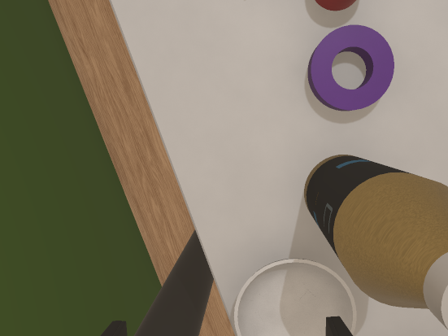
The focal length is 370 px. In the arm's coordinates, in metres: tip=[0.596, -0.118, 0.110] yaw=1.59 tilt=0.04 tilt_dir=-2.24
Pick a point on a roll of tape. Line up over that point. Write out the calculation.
Roll of tape: at (370, 55)
Spot straight below the gripper: (240, 229)
Error right in the picture ≈ 0.105 m
Error up in the picture ≈ 0.140 m
Picture right, in the arm's axes = (cos(yaw), sin(yaw)) = (cos(1.59), sin(1.59)) = (-0.019, 1.000)
Picture up, in the arm's axes = (-sin(yaw), cos(yaw)) = (-1.000, -0.019)
Move = error right * picture right + error up * picture up = 0.105 * (-0.019, 1.000) + 0.140 * (-1.000, -0.019) = (-0.142, 0.102) m
Goal = tip + move = (0.596, -0.118) + (-0.142, 0.102) = (0.454, -0.016) m
Length of the move = sqrt((-0.142)^2 + 0.102^2) = 0.175 m
Lined up before moving (within 0.02 m)? 0.175 >= 0.02, so no
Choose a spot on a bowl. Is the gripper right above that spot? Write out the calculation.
Bowl: at (291, 313)
Spot straight below the gripper: (240, 229)
Error right in the picture ≈ 0.043 m
Error up in the picture ≈ -0.079 m
Picture right, in the arm's axes = (cos(yaw), sin(yaw)) = (cos(1.59), sin(1.59)) = (-0.019, 1.000)
Picture up, in the arm's axes = (-sin(yaw), cos(yaw)) = (-1.000, -0.019)
Move = error right * picture right + error up * picture up = 0.043 * (-0.019, 1.000) + (-0.079) * (-1.000, -0.019) = (0.078, 0.045) m
Goal = tip + move = (0.596, -0.118) + (0.078, 0.045) = (0.674, -0.073) m
Length of the move = sqrt(0.078^2 + 0.045^2) = 0.090 m
Lined up (within 0.02 m)? 0.090 >= 0.02, so no
